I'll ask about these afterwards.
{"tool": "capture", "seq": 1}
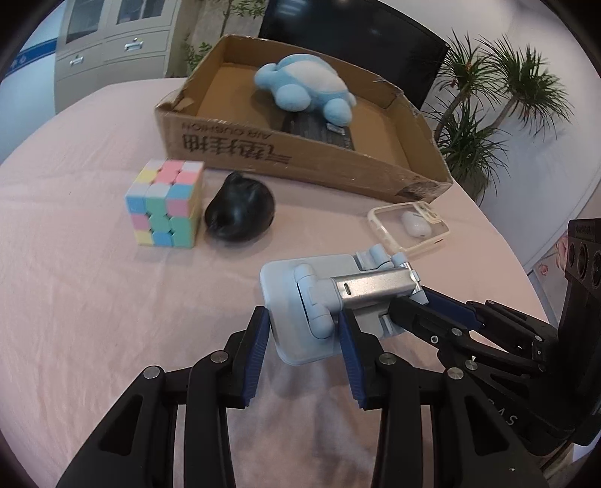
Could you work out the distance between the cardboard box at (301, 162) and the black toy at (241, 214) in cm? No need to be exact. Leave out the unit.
11
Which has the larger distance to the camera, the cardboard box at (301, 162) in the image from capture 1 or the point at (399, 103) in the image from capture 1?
point at (399, 103) in the image from capture 1
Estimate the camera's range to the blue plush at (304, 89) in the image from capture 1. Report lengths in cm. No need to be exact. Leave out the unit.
26
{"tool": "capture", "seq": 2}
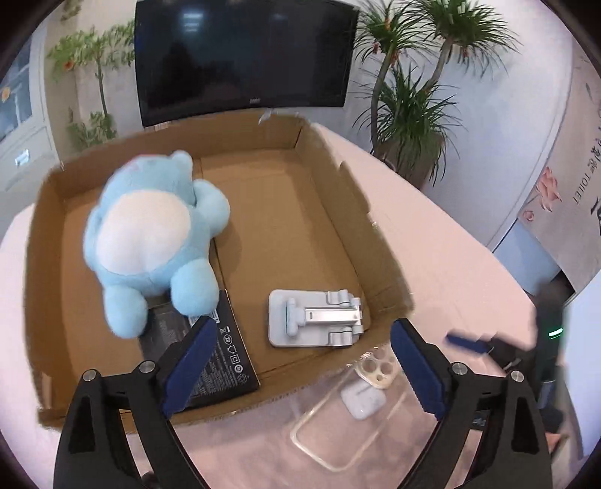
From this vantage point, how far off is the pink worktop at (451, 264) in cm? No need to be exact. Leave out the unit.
38
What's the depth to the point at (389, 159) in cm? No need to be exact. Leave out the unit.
125
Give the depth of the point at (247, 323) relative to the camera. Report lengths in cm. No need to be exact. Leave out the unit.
24
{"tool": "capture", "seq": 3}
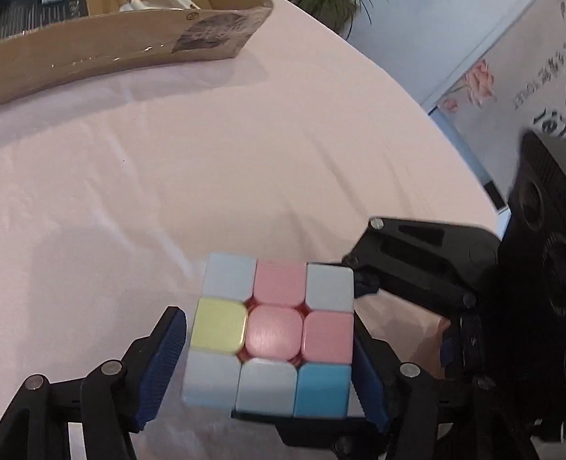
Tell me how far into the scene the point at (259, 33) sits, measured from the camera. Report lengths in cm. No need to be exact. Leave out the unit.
32
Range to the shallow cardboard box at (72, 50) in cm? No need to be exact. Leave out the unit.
13
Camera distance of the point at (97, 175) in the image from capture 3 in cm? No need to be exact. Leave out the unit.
14
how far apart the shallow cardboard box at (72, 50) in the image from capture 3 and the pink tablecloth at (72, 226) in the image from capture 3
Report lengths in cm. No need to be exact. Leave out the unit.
14
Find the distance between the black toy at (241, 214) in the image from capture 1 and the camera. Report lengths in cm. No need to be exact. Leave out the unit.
17
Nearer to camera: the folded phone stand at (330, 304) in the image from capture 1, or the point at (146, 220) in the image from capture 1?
folded phone stand at (330, 304) in the image from capture 1
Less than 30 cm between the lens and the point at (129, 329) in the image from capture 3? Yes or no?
yes
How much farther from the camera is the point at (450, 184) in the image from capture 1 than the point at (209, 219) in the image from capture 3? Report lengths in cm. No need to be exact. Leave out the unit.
14
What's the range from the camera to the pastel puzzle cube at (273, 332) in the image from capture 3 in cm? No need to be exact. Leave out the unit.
9
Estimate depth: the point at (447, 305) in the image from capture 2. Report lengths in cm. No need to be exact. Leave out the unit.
32
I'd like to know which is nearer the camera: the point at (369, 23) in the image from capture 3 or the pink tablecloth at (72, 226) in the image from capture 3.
pink tablecloth at (72, 226) in the image from capture 3
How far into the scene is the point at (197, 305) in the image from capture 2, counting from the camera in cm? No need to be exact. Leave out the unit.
17
